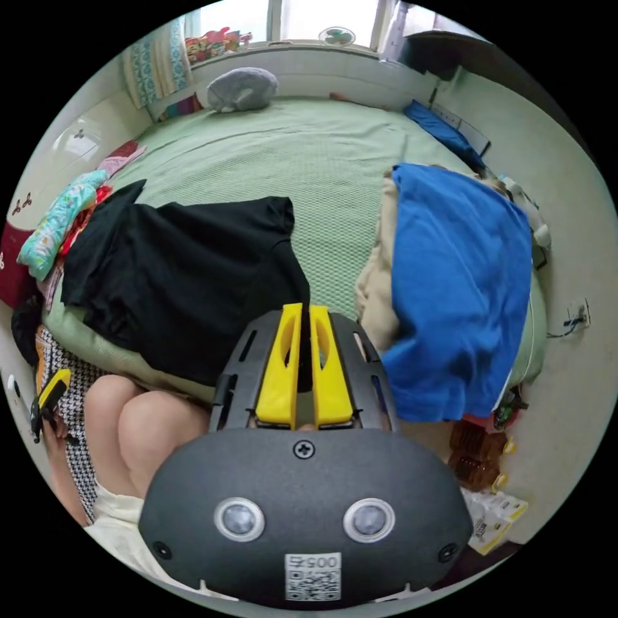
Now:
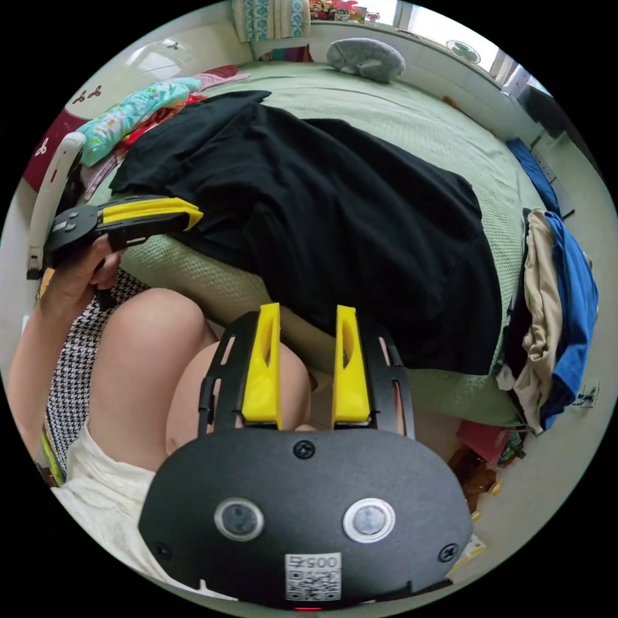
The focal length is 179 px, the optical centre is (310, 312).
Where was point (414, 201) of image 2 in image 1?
[217, 253]
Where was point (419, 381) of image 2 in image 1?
hidden
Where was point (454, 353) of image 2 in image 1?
hidden
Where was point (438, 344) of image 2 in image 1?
hidden
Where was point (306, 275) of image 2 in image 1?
[163, 347]
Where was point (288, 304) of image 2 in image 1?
[162, 367]
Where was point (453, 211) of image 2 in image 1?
[245, 243]
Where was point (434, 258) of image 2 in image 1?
[234, 298]
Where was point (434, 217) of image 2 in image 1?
[233, 259]
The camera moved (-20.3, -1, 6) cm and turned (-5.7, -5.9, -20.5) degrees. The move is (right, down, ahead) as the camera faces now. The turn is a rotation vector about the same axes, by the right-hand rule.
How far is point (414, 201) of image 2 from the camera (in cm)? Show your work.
Same point in image 1: (217, 253)
Lens distortion: too large to triangulate
Depth by eye: about 18.0 cm
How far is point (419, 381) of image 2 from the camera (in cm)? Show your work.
Same point in image 1: hidden, so can't triangulate
Depth by eye: about 18.7 cm
